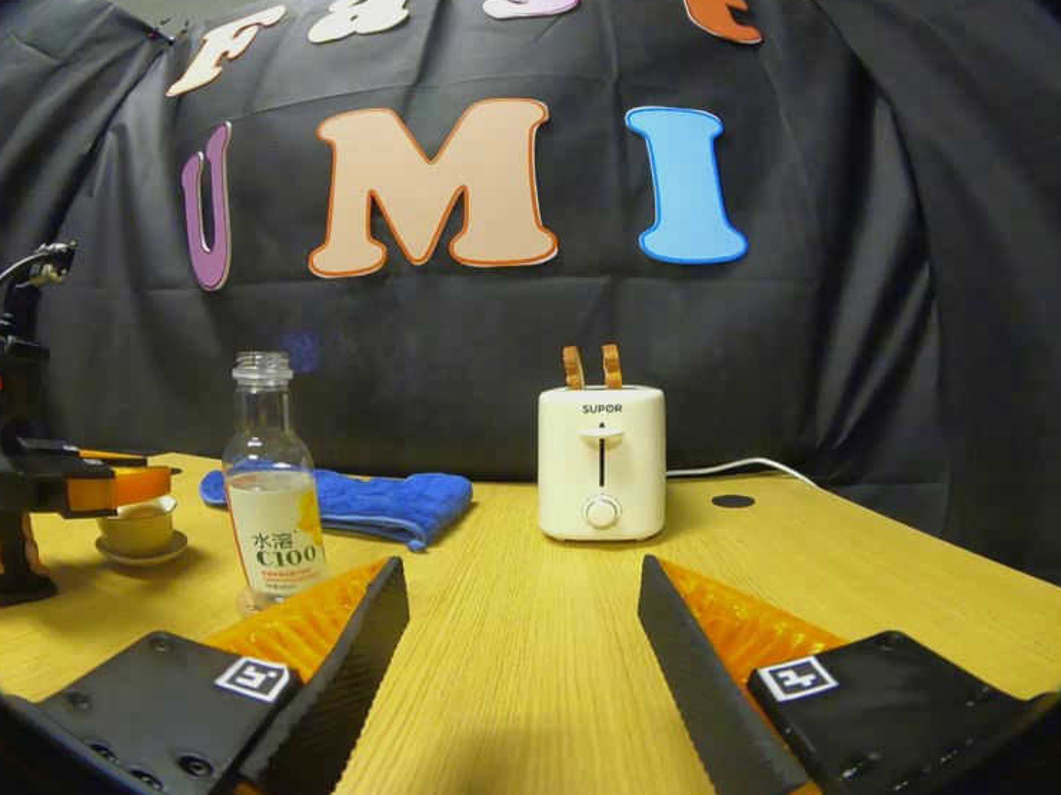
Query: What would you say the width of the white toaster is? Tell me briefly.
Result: 122 mm, roughly.
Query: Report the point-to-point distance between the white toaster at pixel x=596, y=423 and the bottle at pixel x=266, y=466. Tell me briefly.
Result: It's about 280 mm.
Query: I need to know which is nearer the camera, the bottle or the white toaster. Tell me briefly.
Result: The nearer one is the bottle.
